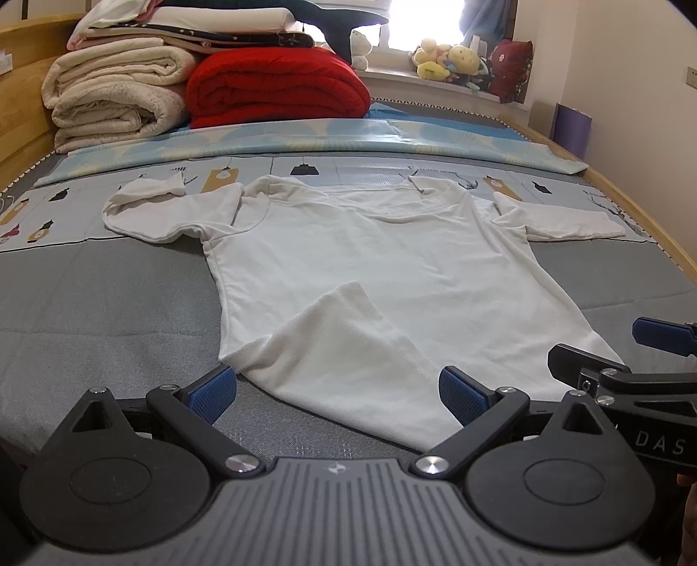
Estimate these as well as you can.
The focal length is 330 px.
What distance is pixel (x=150, y=310) from the camera at, in centimeters? Leave out the unit.
33.1
distance camera pixel (x=296, y=116)
I need it in centimeters. Leave out the unit.
90.0
Give me the range from the camera to pixel (x=498, y=266). I need it in centimeters. Leave out the unit.
42.7
At what distance from the camera does pixel (x=584, y=325) appear, in centimeters? Leave out the unit.
34.0
Which is the more distant of pixel (x=78, y=254) and pixel (x=524, y=143)?
pixel (x=524, y=143)
Along the viewing direction, how far away is pixel (x=442, y=340), in centimeters? Leave out the unit.
32.6
Can you measure pixel (x=584, y=325) to pixel (x=498, y=266), in centimeters? Leave out the unit.
15.4
